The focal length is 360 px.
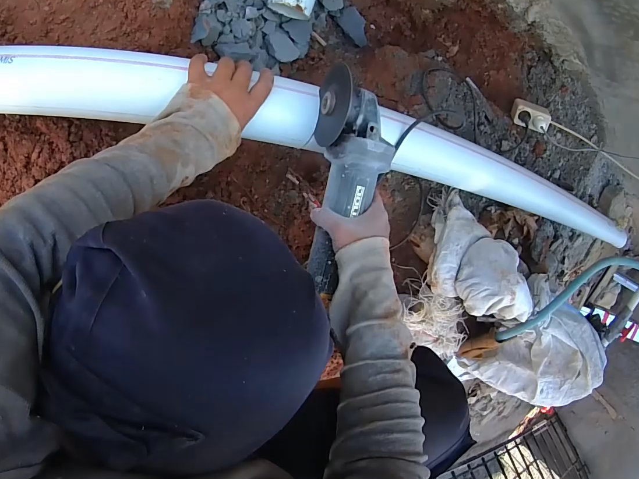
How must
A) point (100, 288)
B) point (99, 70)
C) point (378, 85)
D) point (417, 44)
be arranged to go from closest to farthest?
point (100, 288)
point (99, 70)
point (378, 85)
point (417, 44)

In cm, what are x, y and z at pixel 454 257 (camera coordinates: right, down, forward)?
(25.4, 3.3, 63.6)

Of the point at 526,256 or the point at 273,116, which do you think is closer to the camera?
the point at 273,116

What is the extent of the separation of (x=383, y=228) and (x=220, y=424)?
1.063 feet

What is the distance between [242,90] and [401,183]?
0.442m

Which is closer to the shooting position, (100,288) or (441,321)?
(100,288)

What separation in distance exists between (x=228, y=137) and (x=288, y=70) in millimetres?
447

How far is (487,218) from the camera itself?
0.836m

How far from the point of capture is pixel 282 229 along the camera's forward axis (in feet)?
2.008

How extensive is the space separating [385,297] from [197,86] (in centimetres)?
30.3

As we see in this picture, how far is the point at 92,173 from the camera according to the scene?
0.235 metres

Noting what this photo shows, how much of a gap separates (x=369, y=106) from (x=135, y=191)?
0.270 metres

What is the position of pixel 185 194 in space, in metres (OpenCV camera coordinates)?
(-0.226, -0.077, 0.578)

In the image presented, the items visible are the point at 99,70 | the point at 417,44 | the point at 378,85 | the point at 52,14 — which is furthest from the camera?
the point at 417,44

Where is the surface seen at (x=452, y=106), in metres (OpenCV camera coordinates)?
(0.292, -0.271, 0.683)

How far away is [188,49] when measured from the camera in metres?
0.560

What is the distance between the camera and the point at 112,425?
0.135 meters

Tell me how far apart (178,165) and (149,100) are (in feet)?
0.355

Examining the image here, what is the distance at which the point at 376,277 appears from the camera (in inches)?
15.41

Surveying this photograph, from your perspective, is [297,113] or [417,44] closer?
[297,113]

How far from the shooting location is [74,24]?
0.393 m

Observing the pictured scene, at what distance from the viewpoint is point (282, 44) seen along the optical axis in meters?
0.673

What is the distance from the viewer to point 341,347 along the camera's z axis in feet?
1.432
